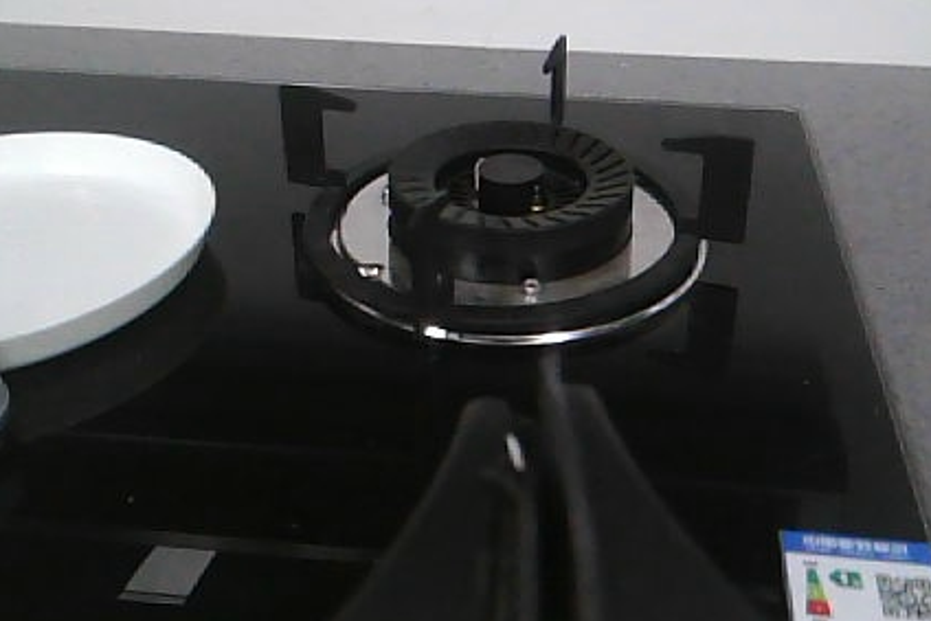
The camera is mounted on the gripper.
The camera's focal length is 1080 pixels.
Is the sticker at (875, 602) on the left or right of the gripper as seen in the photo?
Right
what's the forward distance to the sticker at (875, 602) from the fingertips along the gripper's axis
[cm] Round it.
Approximately 15 centimetres
